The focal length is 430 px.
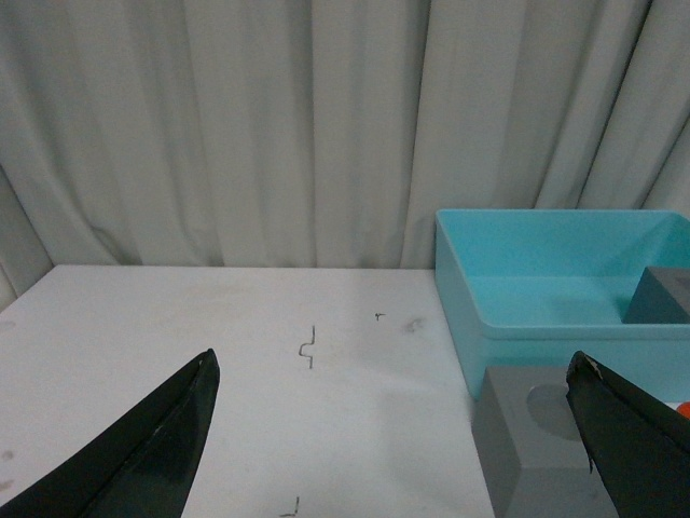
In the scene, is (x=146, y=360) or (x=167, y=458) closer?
(x=167, y=458)

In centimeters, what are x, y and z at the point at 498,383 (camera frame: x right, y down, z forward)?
(11.9, 9.1, 33.1)

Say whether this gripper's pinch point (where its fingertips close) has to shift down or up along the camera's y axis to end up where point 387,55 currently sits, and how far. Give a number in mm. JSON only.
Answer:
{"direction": "up", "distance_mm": 244}

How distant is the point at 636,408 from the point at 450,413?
0.35 meters

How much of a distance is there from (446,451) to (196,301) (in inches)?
14.09

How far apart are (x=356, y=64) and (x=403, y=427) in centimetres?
37.3

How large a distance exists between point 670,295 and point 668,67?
24.1cm

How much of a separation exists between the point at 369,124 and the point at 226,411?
0.34 metres

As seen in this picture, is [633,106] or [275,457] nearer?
[275,457]

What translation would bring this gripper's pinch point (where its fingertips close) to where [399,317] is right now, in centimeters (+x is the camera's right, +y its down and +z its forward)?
(5.8, 4.3, 42.5)

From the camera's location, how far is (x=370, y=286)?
58.6cm

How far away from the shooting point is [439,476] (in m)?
0.35

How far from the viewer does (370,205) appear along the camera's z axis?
561 mm

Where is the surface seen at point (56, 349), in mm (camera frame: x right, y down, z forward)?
(-332, 97, 492)

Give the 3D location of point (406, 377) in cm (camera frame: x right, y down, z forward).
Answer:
(6.5, 11.6, 44.7)

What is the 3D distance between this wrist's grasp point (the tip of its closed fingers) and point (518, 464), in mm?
232

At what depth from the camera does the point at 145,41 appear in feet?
1.50

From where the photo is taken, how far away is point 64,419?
409 millimetres

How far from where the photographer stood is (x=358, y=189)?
1.794 feet

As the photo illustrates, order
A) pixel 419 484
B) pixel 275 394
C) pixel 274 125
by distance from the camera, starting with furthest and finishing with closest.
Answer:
pixel 274 125 > pixel 275 394 > pixel 419 484

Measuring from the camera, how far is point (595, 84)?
471 millimetres

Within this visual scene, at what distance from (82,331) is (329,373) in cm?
31.0

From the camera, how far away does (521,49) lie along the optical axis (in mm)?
458

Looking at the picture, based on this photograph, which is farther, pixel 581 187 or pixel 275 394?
pixel 581 187

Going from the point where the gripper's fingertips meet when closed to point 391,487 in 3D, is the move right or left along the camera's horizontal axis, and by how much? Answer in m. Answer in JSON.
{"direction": "right", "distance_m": 0.029}

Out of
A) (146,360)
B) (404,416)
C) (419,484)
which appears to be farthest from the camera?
(146,360)

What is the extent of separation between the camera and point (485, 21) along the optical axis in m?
0.43
